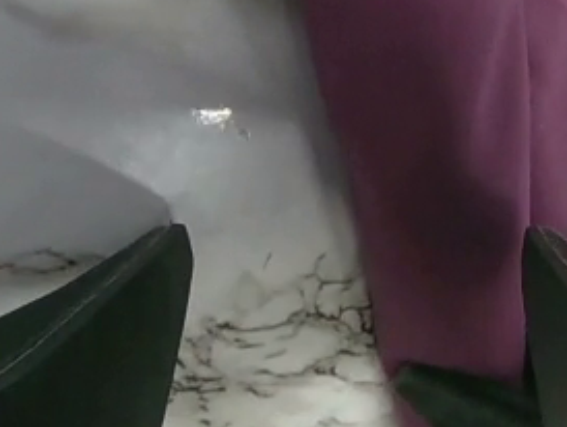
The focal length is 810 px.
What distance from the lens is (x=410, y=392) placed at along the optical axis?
19.3cm

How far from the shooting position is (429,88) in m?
0.15

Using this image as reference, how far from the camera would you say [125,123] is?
0.463 ft

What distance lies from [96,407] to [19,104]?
51 millimetres

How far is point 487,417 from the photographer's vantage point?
17.5cm

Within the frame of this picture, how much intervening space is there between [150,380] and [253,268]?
0.153ft

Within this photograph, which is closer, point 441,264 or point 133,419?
point 133,419

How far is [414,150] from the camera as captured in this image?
15.6 centimetres

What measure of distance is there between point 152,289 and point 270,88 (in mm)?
44

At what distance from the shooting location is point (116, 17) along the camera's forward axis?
0.429ft

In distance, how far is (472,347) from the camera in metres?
0.18

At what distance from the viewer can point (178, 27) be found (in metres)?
0.14

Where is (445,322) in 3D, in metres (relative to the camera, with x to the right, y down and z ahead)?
(0.037, 0.024, 0.181)

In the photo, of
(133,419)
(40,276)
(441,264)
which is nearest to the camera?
(133,419)

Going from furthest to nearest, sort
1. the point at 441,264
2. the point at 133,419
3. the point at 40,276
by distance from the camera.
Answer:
1. the point at 441,264
2. the point at 40,276
3. the point at 133,419

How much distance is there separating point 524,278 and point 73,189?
8.1 cm

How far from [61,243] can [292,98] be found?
4.9cm

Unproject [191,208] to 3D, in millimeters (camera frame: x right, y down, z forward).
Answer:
(-17, -1, 157)

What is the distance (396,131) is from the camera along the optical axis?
154 mm

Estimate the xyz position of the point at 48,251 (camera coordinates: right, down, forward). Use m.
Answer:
(-0.040, 0.006, 0.148)

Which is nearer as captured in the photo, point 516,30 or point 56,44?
point 56,44
